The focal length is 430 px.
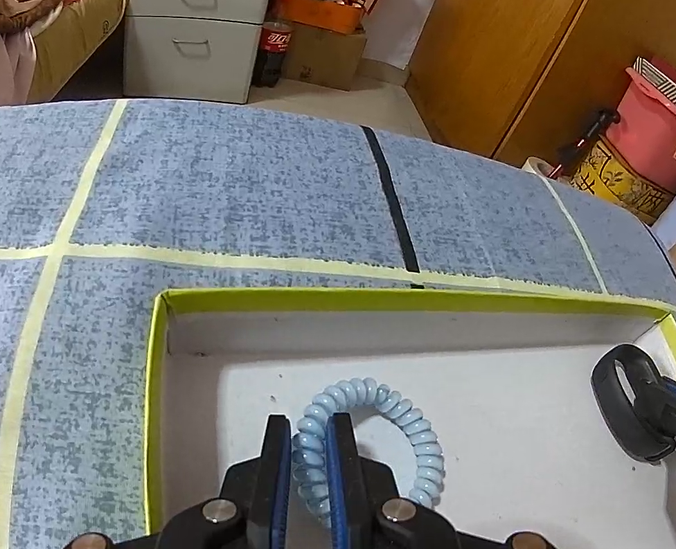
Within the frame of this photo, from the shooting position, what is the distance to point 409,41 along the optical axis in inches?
60.24

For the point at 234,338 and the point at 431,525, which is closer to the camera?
the point at 431,525

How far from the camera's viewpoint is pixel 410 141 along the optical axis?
0.903ft

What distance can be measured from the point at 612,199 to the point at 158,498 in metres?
1.12

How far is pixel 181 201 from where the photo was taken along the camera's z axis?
0.599 ft

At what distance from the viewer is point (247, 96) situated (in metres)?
1.25

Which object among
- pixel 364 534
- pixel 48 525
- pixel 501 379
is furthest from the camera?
pixel 501 379

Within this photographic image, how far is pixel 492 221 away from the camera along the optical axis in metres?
0.24

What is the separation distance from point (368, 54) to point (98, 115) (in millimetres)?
1600

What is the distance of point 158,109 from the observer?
0.22 m

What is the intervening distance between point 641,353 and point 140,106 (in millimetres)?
324

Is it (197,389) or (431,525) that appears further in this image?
(197,389)

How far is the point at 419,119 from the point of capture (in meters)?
1.49

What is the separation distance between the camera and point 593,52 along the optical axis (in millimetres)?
772

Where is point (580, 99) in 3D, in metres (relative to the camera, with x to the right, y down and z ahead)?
(0.604, -0.446, 0.871)

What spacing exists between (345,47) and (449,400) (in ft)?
4.73

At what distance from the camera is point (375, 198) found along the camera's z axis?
8.79 inches

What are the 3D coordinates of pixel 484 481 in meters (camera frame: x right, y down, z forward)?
(0.056, 0.075, 0.138)

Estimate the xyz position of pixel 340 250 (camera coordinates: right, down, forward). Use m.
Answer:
(0.001, -0.011, 0.191)

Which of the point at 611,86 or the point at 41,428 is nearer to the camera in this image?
the point at 41,428

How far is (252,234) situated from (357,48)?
1398 millimetres

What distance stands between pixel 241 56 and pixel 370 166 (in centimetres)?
106.6

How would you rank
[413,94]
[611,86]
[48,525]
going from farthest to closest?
[413,94], [611,86], [48,525]
